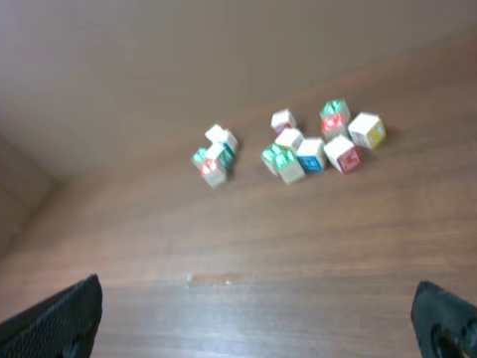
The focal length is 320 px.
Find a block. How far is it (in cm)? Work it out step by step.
Location: (343, 153)
Edge pixels: (333, 140), (355, 169)
Apparent span = √((355 - 333)² + (169 - 140)²) = 36 px
True span ≈ 4.6 cm
Distance = focal length · true span / apparent span = 320 · 4.6 / 36 = 40.9 cm
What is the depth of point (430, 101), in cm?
41.8
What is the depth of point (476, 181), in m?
0.313
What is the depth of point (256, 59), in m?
0.586
